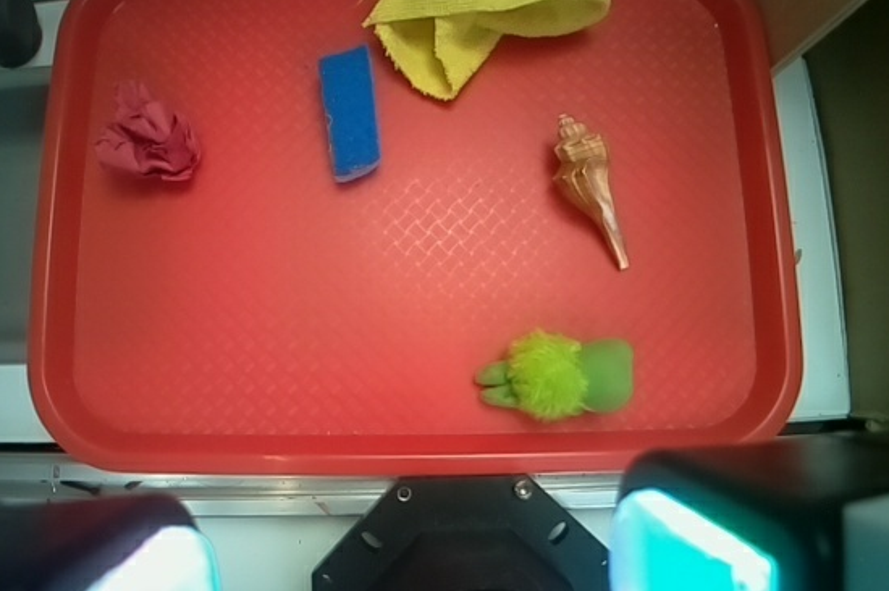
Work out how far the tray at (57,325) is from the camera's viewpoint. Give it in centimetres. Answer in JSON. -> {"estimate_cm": 27.2}
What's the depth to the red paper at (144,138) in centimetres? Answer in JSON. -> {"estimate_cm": 25.6}
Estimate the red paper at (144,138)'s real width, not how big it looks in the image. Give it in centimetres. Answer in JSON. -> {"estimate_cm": 4.6}
